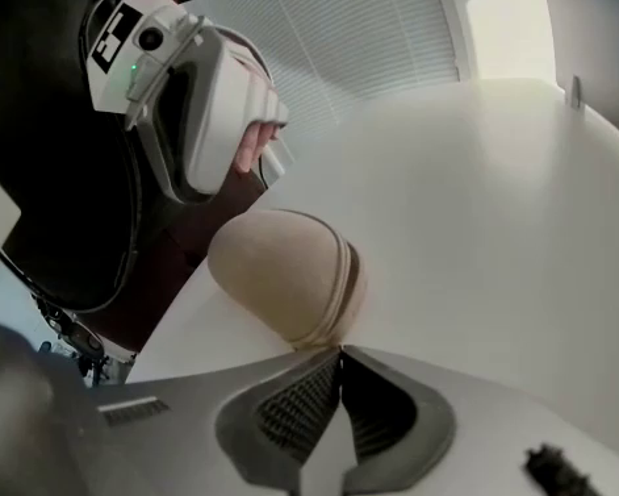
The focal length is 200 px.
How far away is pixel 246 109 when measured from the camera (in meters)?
0.105

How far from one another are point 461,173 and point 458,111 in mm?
254

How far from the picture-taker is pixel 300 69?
68.0cm

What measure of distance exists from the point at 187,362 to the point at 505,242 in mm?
341

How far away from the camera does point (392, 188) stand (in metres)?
0.221

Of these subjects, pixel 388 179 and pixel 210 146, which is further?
pixel 388 179

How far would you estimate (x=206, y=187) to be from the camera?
108mm

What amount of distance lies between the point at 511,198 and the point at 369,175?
0.186m

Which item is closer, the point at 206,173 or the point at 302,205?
the point at 206,173

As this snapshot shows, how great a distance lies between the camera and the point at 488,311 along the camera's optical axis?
8.9 centimetres

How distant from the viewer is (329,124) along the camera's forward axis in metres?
0.825

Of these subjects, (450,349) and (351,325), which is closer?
(450,349)

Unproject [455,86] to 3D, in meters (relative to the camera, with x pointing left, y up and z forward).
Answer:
(-0.430, 0.510, 0.405)

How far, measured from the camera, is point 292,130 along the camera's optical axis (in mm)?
947

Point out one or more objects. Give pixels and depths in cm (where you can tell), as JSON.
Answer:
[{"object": "white table", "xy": [514, 240], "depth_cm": 10.1}, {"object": "glasses case", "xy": [283, 272]}]

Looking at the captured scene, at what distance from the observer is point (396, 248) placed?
0.532ft

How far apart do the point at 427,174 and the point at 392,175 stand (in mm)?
49

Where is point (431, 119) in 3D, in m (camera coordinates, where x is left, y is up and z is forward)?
(-0.236, 0.262, 0.307)
